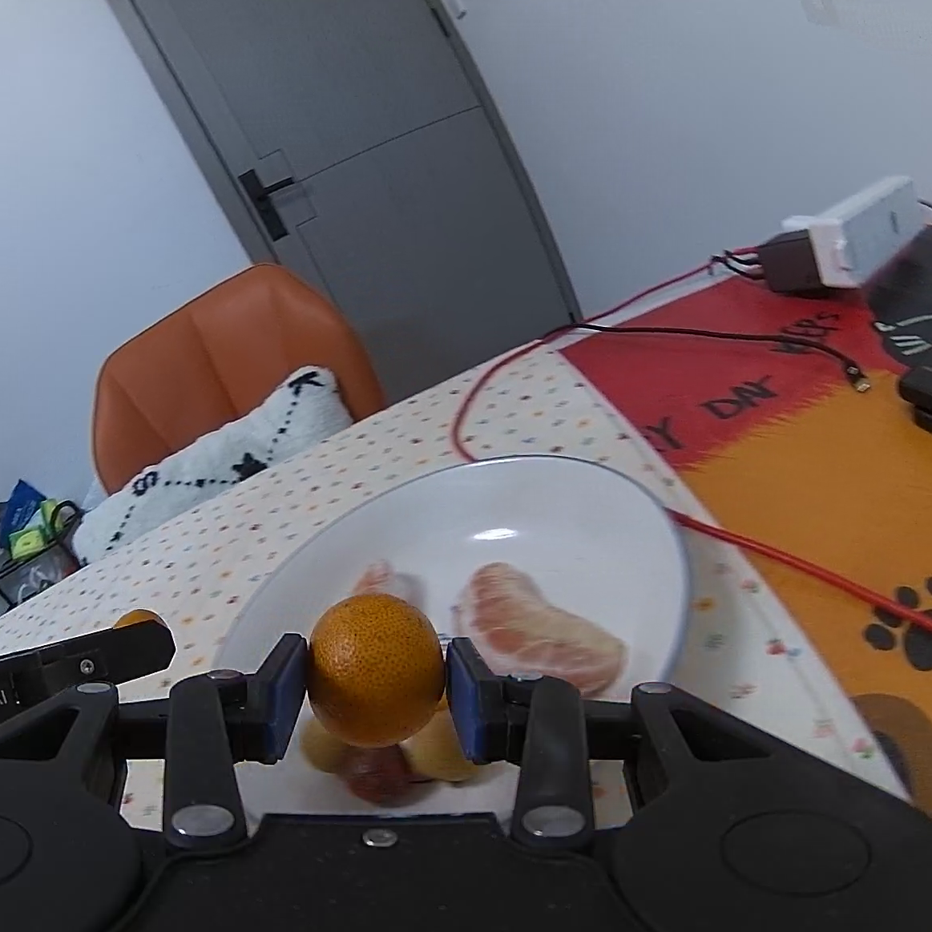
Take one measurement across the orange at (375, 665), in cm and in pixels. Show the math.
Actual size ≈ 3.4 cm
Edges: (375, 594), (375, 747)
Apparent size = 747 − 594 = 153 px
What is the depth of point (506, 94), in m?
1.392
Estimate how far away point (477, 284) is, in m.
1.805
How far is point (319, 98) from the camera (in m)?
1.480
